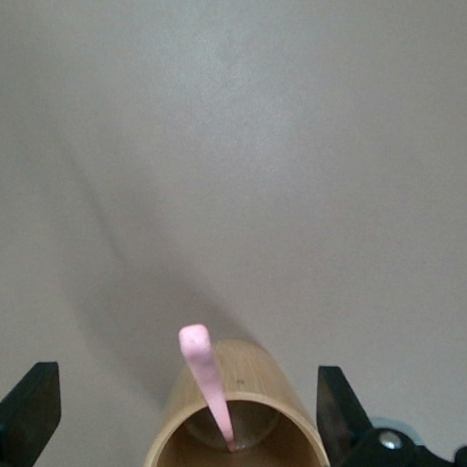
**How far should you strafe to line up with the brown cup @ (280, 451)?**
Right: 1.9 in

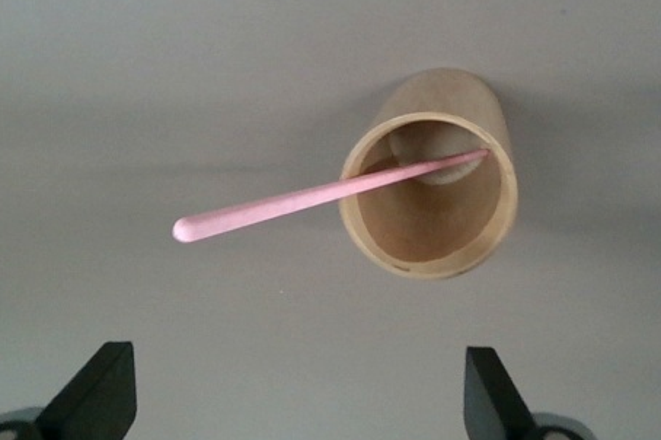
**How far should you strafe to line up with the brown cup @ (433, 226)?**
Right: 2.5 in

